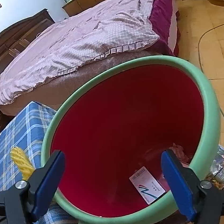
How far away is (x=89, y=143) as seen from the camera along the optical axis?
1.016 ft

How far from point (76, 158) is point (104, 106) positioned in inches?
4.30

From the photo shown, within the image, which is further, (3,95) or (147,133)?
(3,95)

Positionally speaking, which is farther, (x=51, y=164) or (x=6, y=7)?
(x=6, y=7)

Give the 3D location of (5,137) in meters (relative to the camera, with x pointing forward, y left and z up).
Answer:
(0.424, 0.330, -0.080)

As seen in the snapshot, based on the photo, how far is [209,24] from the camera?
125.9 cm

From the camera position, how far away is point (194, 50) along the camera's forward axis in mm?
1119

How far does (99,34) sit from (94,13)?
3.266ft

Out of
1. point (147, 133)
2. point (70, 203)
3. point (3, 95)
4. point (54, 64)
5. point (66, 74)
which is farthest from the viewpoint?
point (3, 95)

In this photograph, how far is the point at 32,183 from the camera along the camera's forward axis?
0.07 metres

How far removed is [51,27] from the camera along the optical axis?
237.0cm

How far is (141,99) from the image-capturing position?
0.995ft

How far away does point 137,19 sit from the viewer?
1.926ft

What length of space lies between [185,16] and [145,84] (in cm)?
192.4

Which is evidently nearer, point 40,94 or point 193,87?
point 193,87

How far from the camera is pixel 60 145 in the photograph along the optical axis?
0.26 meters

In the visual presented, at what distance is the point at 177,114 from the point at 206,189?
233 millimetres

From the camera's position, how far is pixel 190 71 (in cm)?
16.4

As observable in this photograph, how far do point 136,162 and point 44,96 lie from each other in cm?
82.3

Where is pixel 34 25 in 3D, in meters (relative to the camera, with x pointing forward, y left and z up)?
(2.381, 1.371, 1.533)

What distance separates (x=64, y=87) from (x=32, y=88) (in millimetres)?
323

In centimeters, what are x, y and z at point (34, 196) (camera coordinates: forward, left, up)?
(6.7, 3.8, -4.2)

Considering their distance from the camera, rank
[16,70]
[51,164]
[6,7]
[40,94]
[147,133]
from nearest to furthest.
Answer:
[51,164]
[147,133]
[40,94]
[16,70]
[6,7]
